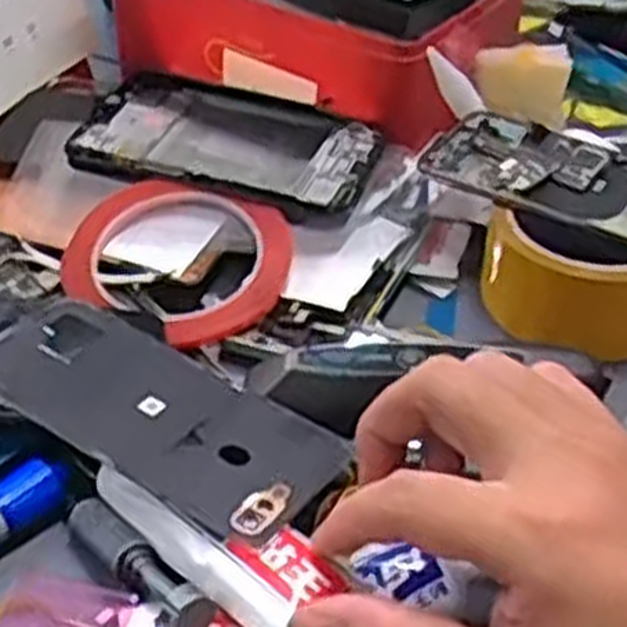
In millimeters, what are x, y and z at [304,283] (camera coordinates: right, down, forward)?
(-4, -14, 510)

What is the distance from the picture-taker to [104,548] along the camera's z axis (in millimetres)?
399

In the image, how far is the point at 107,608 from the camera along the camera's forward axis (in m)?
0.387

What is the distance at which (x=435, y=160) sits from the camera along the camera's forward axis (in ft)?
1.802

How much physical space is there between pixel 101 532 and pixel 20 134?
0.273 metres

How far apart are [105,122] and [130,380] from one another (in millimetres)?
196

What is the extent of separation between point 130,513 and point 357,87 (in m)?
0.281

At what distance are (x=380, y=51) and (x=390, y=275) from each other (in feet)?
0.432

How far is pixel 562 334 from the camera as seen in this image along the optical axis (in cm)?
50.5

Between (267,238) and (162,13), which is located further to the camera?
(162,13)

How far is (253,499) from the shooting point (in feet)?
1.294

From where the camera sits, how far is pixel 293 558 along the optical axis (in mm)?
380

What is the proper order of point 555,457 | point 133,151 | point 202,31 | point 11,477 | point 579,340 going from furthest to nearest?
point 202,31 → point 133,151 → point 579,340 → point 11,477 → point 555,457

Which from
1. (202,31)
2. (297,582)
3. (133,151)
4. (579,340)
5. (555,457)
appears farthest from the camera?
(202,31)

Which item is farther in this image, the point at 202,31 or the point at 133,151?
the point at 202,31

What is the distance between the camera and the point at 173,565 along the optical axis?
15.45 inches

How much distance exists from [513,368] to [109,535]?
0.514 ft

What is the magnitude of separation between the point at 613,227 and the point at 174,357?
0.679 feet

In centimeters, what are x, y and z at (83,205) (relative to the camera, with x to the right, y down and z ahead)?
(-11.8, -5.6, 56.0)

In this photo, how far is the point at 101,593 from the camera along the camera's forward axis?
1.286 feet

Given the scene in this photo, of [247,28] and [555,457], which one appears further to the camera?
[247,28]

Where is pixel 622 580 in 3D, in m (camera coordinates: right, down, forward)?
(0.083, 0.072, 0.303)

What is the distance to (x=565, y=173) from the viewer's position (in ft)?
1.735
